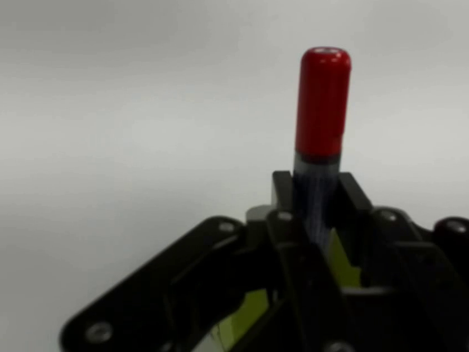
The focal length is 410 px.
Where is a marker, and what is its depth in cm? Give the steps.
Pixel: (324, 77)
Edge pixels: (295, 145), (340, 150)
Span in pixels = sqrt((340 - 295)**2 + (150 - 145)**2) = 45 px
Actual span ~ 1.6 cm
Distance from the camera = focal length * actual span / span in pixels = 410 * 1.6 / 45 = 14.6 cm
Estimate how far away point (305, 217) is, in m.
0.157
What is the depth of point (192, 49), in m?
0.293
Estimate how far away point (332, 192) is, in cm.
15.4
